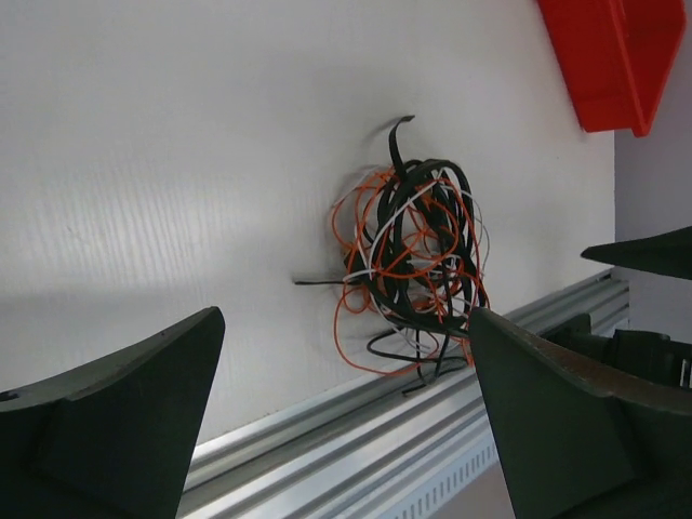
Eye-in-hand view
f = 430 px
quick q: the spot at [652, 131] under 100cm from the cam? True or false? True.
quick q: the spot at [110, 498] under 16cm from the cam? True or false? True.
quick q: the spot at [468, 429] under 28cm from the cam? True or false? False.
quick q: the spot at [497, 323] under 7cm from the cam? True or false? False.
